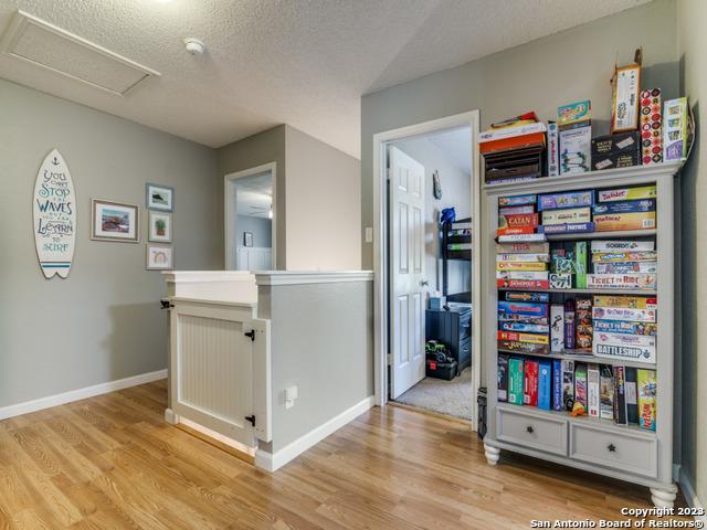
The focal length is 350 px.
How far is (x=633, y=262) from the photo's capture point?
1587 millimetres

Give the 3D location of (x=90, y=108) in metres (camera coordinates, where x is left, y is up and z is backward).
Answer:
(2.25, 1.34, -2.96)

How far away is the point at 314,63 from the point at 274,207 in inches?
57.1

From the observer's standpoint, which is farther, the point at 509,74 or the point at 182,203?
the point at 182,203

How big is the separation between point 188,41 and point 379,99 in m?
1.36

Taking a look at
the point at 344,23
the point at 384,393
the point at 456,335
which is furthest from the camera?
the point at 456,335

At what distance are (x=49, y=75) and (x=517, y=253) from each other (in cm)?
333

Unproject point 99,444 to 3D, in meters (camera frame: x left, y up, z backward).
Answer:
(1.53, -1.08, -2.09)

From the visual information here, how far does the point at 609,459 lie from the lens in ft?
5.19

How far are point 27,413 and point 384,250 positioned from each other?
2937mm

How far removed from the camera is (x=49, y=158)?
107 inches

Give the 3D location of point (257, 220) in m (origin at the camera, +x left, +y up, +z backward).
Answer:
(2.56, 1.20, -9.27)

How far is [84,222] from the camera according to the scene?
292 cm

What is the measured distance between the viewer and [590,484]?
169 centimetres

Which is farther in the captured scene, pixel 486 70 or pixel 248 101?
pixel 248 101

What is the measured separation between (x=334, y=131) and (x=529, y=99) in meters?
1.94

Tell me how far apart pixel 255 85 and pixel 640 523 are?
331 cm

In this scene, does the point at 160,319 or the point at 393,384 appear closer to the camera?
the point at 393,384

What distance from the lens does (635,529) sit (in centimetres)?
140

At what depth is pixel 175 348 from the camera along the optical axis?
7.71ft

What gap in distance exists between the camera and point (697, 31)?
1.45 metres

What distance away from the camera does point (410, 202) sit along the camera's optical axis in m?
3.13

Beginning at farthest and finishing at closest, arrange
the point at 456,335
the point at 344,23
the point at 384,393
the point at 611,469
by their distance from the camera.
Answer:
the point at 456,335 > the point at 384,393 > the point at 344,23 > the point at 611,469
